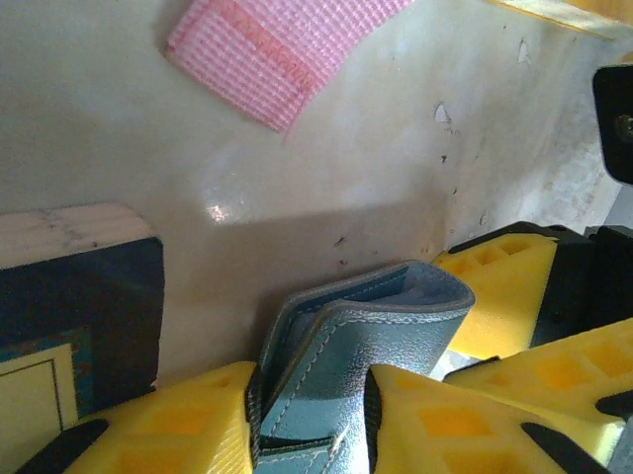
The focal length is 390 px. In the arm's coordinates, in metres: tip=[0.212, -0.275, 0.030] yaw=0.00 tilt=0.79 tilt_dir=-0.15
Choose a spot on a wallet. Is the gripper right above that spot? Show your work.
Wallet: at (366, 331)
Where the gripper would land: (311, 380)
Gap right in the picture ≈ 0.015 m
Gap up in the picture ≈ 0.009 m
Picture right, in the arm's axes = (cos(yaw), sin(yaw)) = (cos(0.00), sin(0.00)) = (1.000, 0.000)
Picture up, in the arm's axes = (-sin(yaw), cos(yaw)) = (0.000, 1.000)
Move = gap right · picture right + gap up · picture up = 0.015 · (1.000, 0.000) + 0.009 · (0.000, 1.000) = (0.015, 0.009) m
Goal = tip + move = (0.212, -0.275) + (0.015, 0.009) = (0.227, -0.266) m
Distance to move = √(0.015² + 0.009²) = 0.017 m
Lined up (within 0.02 m)? 0.017 < 0.02, so yes
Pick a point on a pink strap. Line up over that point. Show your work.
Pink strap: at (267, 49)
Where the gripper would land: (311, 380)
Gap right in the picture ≈ 0.004 m
Gap up in the picture ≈ 0.071 m
Picture right, in the arm's axes = (cos(yaw), sin(yaw)) = (cos(0.00), sin(0.00)) = (1.000, 0.000)
Picture up, in the arm's axes = (-sin(yaw), cos(yaw)) = (0.000, 1.000)
Move = gap right · picture right + gap up · picture up = 0.004 · (1.000, 0.000) + 0.071 · (0.000, 1.000) = (0.004, 0.071) m
Goal = tip + move = (0.212, -0.275) + (0.004, 0.071) = (0.216, -0.204) m
Distance to move = √(0.004² + 0.071²) = 0.071 m
Lined up to begin with (within 0.02 m)? 0.071 ≥ 0.02, so no
